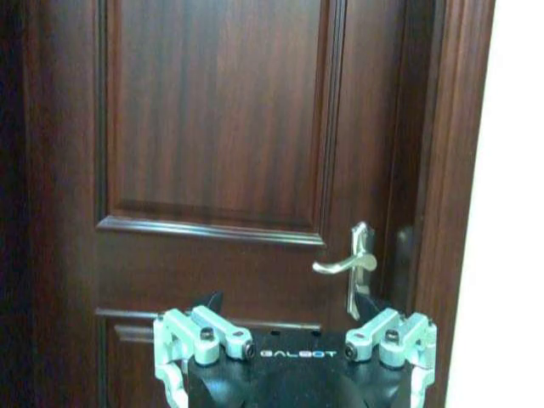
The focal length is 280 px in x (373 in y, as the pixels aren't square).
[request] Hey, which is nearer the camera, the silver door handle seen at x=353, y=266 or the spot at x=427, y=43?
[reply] spot at x=427, y=43
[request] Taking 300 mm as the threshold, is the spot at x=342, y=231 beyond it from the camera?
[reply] Yes.
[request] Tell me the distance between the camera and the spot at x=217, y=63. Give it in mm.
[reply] 509
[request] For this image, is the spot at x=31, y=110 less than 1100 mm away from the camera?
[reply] Yes.
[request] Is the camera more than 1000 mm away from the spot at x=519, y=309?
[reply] No.
